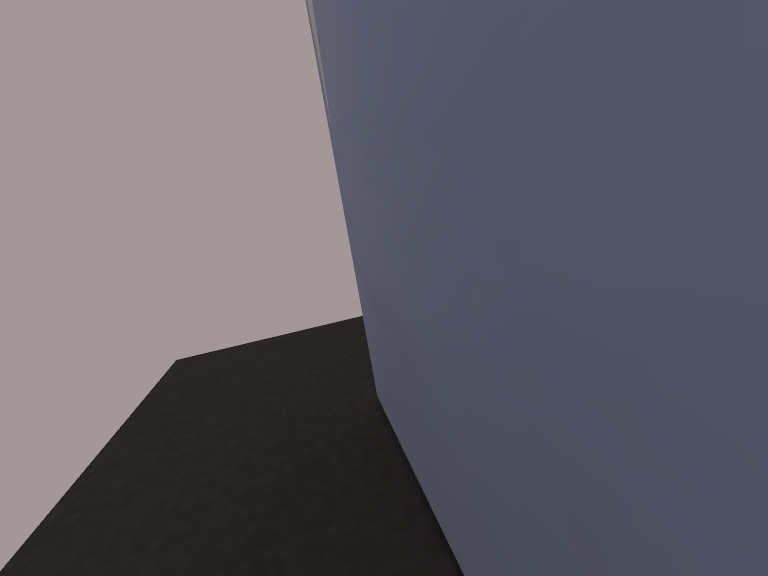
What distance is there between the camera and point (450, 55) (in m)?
0.388

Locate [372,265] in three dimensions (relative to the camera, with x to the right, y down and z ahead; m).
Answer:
(-0.038, -0.074, 1.076)

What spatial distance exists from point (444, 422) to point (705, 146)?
64.3cm

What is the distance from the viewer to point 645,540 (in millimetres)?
267

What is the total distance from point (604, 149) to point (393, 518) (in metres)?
1.121

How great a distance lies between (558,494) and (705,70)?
0.400 meters

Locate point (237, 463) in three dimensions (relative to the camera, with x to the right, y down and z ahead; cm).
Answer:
(-60.4, 72.4, 134.2)

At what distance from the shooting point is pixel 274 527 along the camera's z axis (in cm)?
103.3

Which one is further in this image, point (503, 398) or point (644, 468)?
point (503, 398)

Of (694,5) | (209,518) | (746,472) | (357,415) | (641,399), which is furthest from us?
(357,415)

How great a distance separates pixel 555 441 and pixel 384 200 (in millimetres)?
600

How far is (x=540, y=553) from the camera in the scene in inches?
17.02

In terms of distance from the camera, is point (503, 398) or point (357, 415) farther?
point (357, 415)

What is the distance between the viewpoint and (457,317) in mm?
525

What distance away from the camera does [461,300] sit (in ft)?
1.634

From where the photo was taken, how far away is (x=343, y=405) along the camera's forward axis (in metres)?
1.626

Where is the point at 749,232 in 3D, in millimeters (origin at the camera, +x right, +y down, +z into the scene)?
(187, -28, 166)

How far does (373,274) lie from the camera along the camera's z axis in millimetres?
1091

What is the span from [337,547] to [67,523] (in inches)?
41.13

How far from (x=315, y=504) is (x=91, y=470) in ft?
3.702

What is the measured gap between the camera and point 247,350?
100.79 inches

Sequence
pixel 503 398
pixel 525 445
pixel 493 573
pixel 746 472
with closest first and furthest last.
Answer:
pixel 746 472
pixel 525 445
pixel 503 398
pixel 493 573

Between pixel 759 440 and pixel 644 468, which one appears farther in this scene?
pixel 644 468
